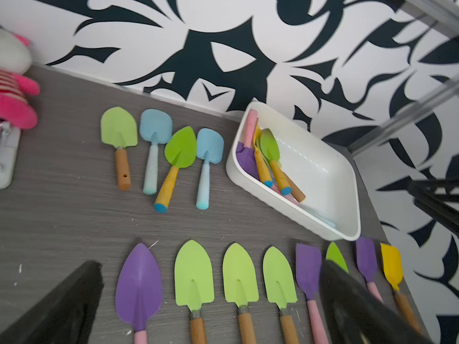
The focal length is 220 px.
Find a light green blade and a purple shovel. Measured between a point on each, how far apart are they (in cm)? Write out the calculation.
Light green blade: at (192, 266), depth: about 40.5 cm
Purple shovel: at (139, 288), depth: about 35.2 cm
Offset in the image plane: about 8.2 cm
Depth offset = 40.5 - 35.2 = 5.3 cm
Total distance = sqrt(offset in the image plane^2 + depth offset^2) = sqrt(8.2^2 + 5.3^2) = 9.8 cm
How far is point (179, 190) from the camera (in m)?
0.476
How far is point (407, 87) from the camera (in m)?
0.638
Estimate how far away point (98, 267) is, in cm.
9.6
